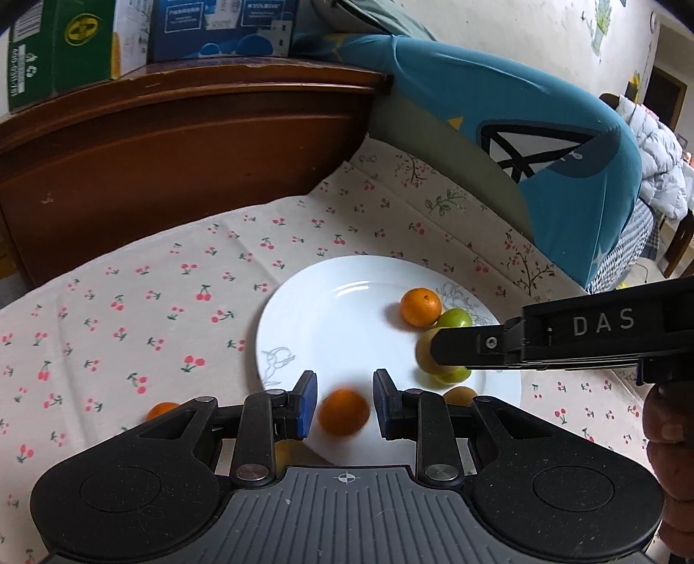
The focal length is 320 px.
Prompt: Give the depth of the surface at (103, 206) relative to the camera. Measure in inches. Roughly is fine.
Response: Estimated at 10 inches.

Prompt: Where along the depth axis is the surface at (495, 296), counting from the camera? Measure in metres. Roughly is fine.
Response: 0.30 metres, roughly.

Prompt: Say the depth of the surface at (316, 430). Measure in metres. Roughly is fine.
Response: Estimated at 0.18 metres.

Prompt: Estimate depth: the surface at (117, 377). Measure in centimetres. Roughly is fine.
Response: The camera is 18 centimetres from the surface at (117, 377).

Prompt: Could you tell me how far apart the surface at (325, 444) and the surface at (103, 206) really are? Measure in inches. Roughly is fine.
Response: I get 12 inches.

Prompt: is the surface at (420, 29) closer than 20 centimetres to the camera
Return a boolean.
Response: False

